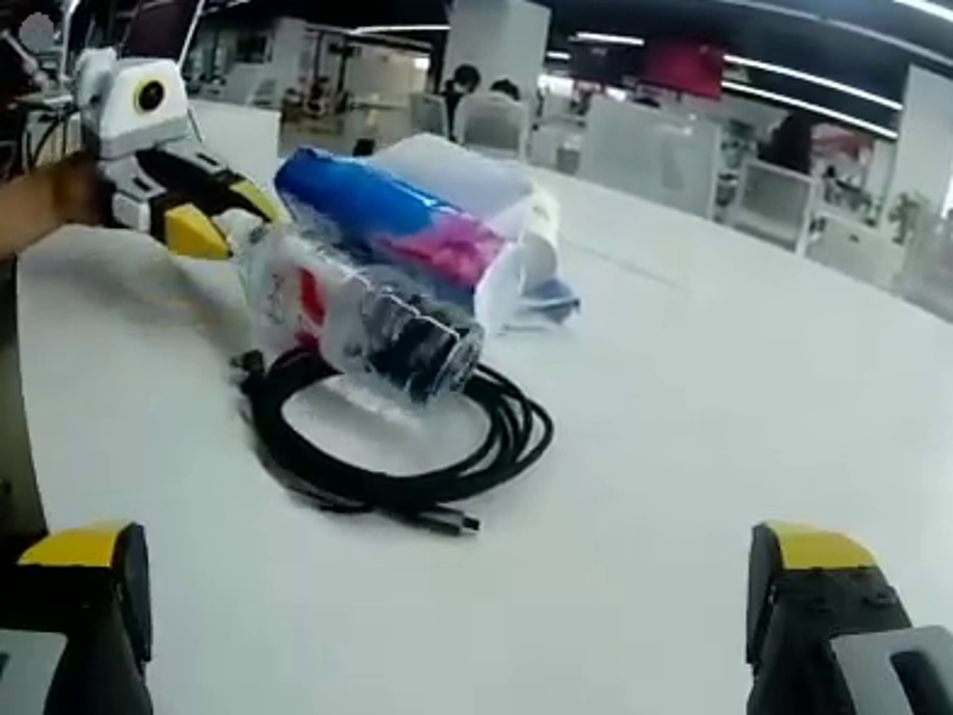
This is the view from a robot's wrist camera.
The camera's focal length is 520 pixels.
How wide must the gripper open to fit around the bottle near x=404, y=344? Round it. Tell me briefly.
Answer: Close to 2 inches.
Report the depth value at the bottle near x=404, y=344. Round it. Answer in a sentence.
Answer: I'd say 9 inches.
